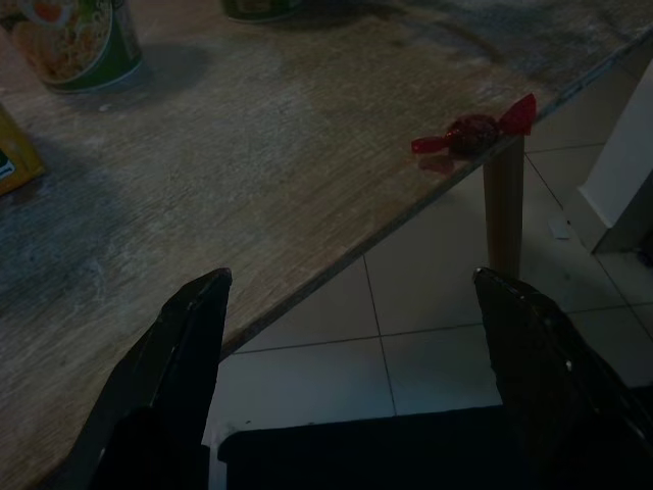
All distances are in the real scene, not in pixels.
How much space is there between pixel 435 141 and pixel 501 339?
6.63 inches

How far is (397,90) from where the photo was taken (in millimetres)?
278

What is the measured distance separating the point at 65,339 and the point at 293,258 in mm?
105

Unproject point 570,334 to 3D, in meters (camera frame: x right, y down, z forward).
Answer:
(0.044, 0.017, 0.075)

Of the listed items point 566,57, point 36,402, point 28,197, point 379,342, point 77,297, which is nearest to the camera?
point 36,402

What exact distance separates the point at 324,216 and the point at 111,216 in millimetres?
115

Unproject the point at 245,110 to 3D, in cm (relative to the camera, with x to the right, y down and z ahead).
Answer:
(-5.5, -8.7, 27.3)

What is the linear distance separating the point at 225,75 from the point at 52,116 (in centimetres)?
12.7

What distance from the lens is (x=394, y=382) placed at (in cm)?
83.2

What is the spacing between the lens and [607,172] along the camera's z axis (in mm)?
902

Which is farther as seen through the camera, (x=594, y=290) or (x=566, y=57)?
(x=594, y=290)

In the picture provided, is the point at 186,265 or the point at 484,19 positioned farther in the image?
the point at 484,19

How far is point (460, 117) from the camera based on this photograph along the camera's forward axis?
0.260 meters

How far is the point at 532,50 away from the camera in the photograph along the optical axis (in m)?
0.295

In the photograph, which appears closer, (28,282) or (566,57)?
(28,282)

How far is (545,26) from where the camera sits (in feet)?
1.031

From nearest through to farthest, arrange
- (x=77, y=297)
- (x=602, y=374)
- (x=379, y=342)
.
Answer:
(x=602, y=374)
(x=77, y=297)
(x=379, y=342)

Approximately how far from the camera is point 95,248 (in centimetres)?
20.6

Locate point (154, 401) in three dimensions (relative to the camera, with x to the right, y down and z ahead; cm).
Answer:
(-2.7, 2.5, 6.3)

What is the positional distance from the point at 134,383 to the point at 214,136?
0.215 m

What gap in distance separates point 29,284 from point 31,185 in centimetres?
8.2

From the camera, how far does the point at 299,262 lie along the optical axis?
0.663 ft

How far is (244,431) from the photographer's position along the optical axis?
0.797 meters
